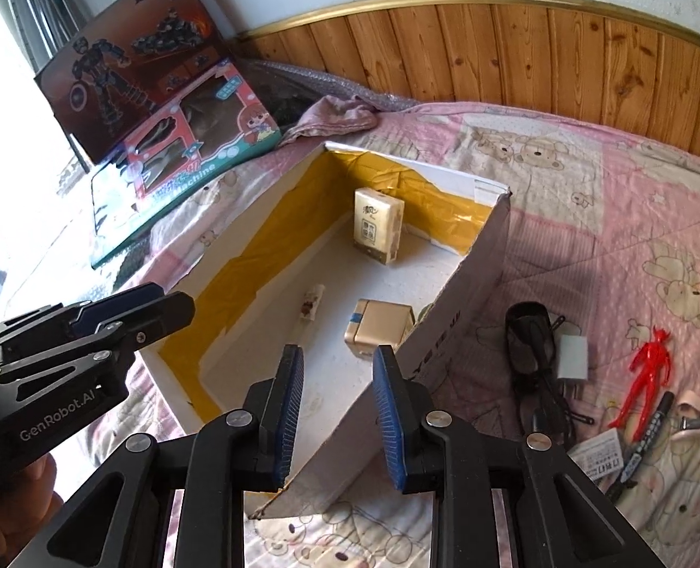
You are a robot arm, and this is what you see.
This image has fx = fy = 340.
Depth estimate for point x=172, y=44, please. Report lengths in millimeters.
547 mm
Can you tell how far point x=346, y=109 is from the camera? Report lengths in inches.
23.9 in
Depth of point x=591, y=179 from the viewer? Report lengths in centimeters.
37.0 cm
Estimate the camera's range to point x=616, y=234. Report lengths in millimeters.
312 mm
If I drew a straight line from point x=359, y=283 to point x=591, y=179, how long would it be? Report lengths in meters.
0.365 m
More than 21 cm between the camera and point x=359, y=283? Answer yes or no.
yes
